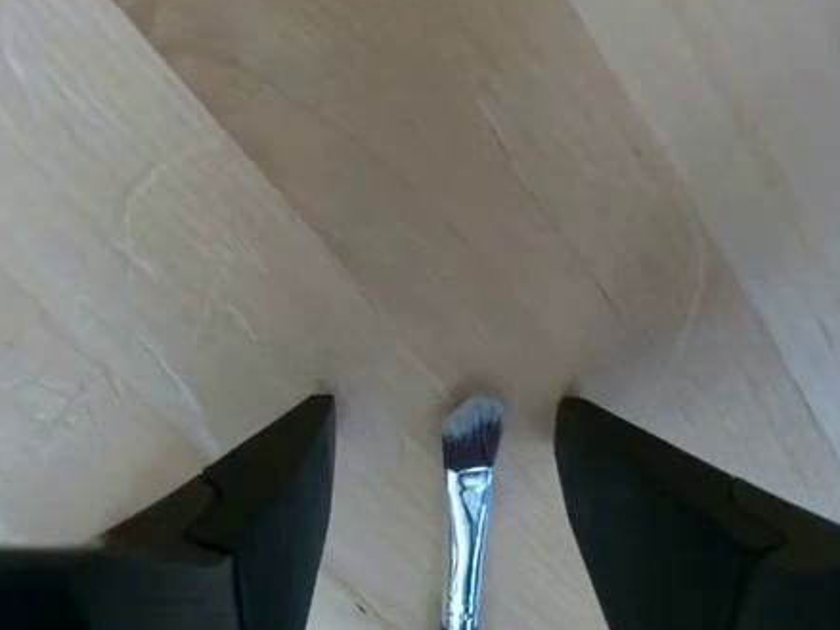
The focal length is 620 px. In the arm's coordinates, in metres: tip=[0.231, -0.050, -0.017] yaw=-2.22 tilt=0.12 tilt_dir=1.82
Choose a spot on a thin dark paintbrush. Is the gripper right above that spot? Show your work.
Thin dark paintbrush: at (464, 533)
Going straight down, the gripper lands at: (453, 422)
Error right in the picture ≈ 0.003 m
Error up in the picture ≈ -0.024 m
Picture right, in the arm's axes = (cos(yaw), sin(yaw)) = (cos(-2.22), sin(-2.22)) = (-0.605, -0.797)
Picture up, in the arm's axes = (-sin(yaw), cos(yaw)) = (0.797, -0.605)
Move = error right × picture right + error up × picture up = 0.003 × (-0.605, -0.797) + (-0.024) × (0.797, -0.605) = (-0.021, 0.012) m
Target = tip + move = (0.231, -0.050) + (-0.021, 0.012) = (0.210, -0.038) m
Distance to move = √((-0.021)² + 0.012²) = 0.024 m
Lined up (within 0.02 m)? 0.024 ≥ 0.02, so no
